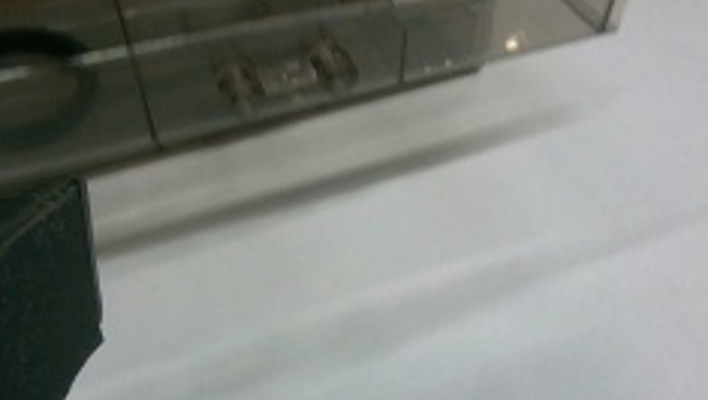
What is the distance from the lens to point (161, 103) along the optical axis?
0.17 metres

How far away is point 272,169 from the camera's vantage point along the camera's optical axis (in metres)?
0.27

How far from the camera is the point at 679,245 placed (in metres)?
0.24

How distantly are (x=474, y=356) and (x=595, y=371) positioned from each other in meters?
0.04

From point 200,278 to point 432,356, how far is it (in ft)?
0.28

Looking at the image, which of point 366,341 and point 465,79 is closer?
point 366,341

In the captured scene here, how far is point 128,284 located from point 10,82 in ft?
0.32

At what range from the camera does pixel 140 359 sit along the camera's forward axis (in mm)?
207

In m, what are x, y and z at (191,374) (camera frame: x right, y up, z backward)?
(-0.050, -0.054, -0.203)

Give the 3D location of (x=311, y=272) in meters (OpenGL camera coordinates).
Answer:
(-0.015, -0.025, -0.231)

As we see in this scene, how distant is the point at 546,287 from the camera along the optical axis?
22.6cm

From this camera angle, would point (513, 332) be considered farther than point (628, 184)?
No

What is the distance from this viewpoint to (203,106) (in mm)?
170

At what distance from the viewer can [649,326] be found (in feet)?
0.70

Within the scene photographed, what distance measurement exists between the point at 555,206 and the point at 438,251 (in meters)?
0.05

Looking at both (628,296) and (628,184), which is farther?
(628,184)

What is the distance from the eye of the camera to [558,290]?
0.23 meters

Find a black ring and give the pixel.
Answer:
[10, 88]
